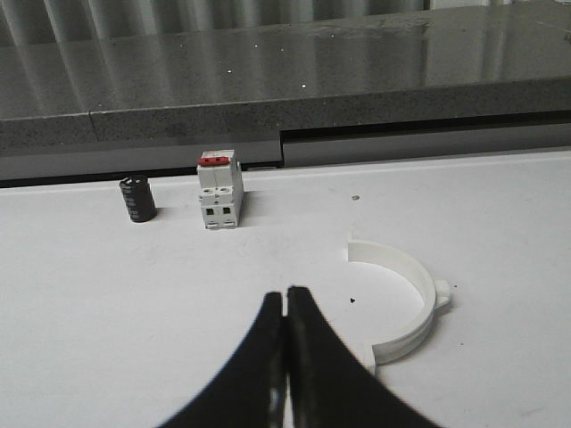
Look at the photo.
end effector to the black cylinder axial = 352 millimeters.
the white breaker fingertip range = 347 millimeters.
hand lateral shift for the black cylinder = Left by 164 millimeters.
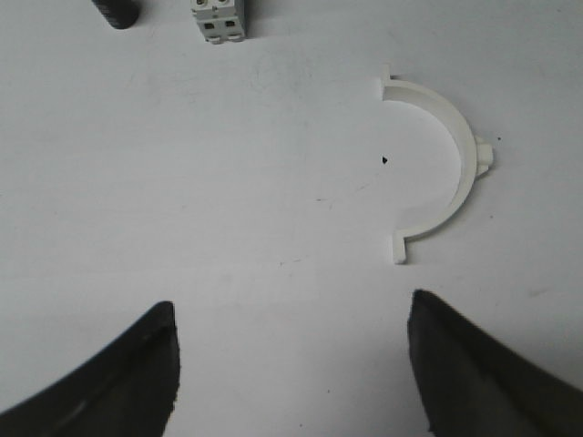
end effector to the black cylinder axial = 324 millimeters.
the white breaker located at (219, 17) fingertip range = 314 millimeters.
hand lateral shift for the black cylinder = Left by 155 millimeters.
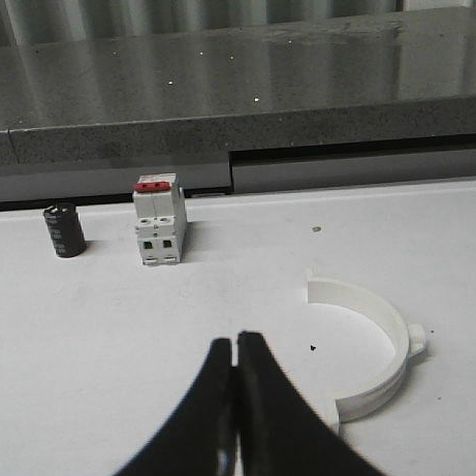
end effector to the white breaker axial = 336 millimeters.
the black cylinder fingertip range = 397 millimeters.
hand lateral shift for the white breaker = Left by 71 millimeters.
